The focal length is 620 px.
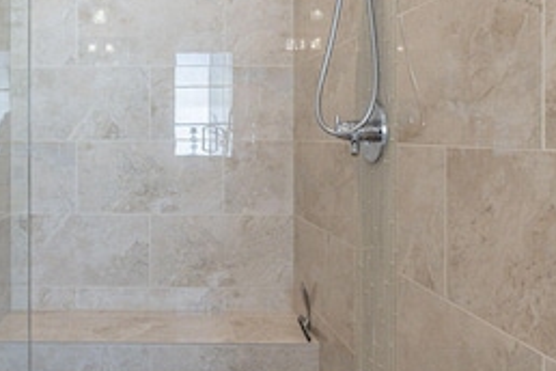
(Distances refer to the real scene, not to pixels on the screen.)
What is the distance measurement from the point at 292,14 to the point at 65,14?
2.96 ft

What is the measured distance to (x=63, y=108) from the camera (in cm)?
236

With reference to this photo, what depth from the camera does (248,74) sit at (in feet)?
8.26

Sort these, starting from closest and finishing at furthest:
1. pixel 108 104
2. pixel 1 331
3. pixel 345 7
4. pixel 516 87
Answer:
pixel 516 87
pixel 1 331
pixel 345 7
pixel 108 104

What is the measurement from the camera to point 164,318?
2.44m

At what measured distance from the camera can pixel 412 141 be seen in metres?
1.42

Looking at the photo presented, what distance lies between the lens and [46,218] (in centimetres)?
238

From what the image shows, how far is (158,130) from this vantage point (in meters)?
2.45

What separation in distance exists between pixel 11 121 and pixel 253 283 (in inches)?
54.7

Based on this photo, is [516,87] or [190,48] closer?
[516,87]

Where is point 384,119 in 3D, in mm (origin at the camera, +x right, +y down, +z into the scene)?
(234, -161, 1570)

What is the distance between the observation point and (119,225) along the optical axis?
2.45 metres

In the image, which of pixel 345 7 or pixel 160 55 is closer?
pixel 345 7

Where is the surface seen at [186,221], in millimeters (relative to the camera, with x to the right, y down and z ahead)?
(-380, 140, 2511)

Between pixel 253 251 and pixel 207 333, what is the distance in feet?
1.36

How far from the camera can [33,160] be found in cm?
236

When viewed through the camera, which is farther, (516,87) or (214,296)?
(214,296)

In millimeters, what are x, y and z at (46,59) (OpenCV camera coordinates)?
(-917, -500, 2317)

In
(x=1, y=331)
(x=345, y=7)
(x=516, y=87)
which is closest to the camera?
(x=516, y=87)

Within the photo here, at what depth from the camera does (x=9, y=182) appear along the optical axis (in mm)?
1498

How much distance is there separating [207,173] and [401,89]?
3.90 ft

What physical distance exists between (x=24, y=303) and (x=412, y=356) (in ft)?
3.36

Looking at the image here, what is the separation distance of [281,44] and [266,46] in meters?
0.06
